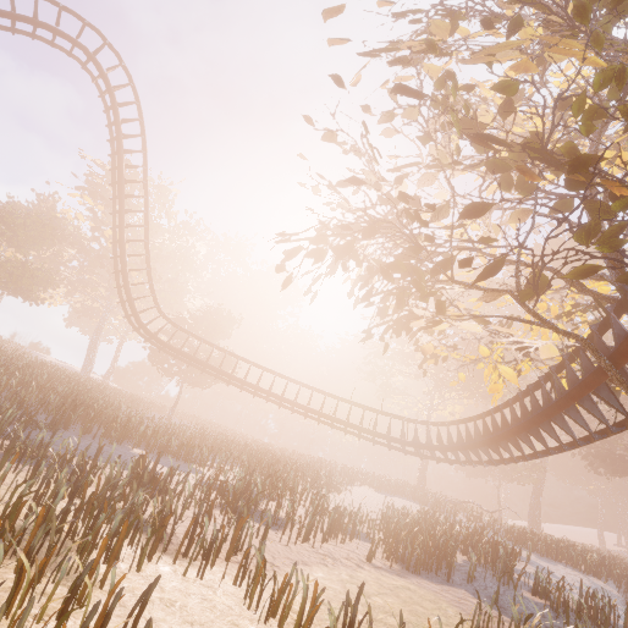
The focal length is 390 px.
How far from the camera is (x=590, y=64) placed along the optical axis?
16.5 ft

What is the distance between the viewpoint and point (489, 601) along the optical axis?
11.9 metres

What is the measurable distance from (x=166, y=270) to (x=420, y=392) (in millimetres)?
48360

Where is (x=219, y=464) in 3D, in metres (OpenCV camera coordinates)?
(-4.74, 7.63, 19.90)

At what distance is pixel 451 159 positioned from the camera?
7114mm

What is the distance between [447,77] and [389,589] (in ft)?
40.8

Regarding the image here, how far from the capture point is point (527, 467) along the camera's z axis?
1800 inches

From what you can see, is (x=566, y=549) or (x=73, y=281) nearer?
(x=566, y=549)

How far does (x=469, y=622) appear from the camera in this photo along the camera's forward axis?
9.76 meters

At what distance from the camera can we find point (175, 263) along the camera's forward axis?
45.9 m

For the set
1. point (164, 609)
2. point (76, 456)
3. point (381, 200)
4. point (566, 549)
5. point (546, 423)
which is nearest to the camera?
point (164, 609)

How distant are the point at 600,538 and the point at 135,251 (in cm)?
8049

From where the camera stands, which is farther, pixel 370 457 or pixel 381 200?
pixel 370 457

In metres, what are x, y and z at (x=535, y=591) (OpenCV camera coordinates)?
(8.31, 10.39, 14.18)

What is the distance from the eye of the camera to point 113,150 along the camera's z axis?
81.7ft

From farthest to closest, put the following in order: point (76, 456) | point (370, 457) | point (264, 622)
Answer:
point (370, 457), point (76, 456), point (264, 622)

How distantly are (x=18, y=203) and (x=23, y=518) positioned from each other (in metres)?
54.4

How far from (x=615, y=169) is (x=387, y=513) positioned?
18.0 meters

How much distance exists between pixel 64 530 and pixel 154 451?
12385 mm

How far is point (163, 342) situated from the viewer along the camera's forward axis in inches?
976

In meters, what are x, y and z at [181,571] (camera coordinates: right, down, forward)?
(-2.69, 5.24, 8.04)

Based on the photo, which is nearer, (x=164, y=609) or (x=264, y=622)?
(x=164, y=609)

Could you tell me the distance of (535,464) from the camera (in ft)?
143
